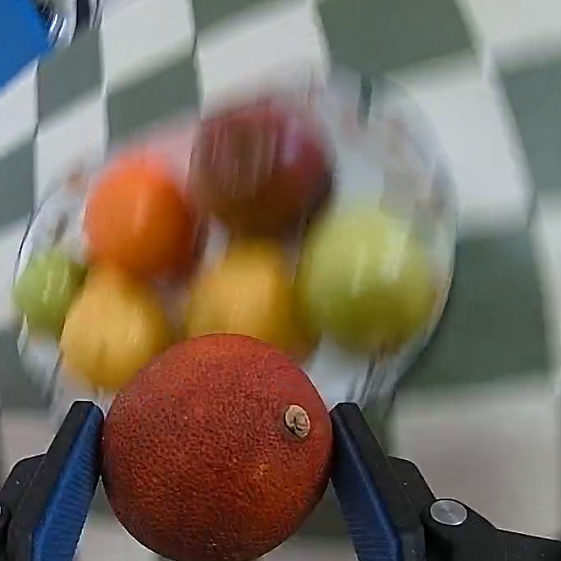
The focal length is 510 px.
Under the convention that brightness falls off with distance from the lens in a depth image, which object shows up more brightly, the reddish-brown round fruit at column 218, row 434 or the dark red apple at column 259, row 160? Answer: the reddish-brown round fruit
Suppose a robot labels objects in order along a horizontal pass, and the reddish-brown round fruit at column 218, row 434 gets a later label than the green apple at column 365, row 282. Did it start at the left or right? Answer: right
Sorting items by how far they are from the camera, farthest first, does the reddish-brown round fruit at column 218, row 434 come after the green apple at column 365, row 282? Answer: yes
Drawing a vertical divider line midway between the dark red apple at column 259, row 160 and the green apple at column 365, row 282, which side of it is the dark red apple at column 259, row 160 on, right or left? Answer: left
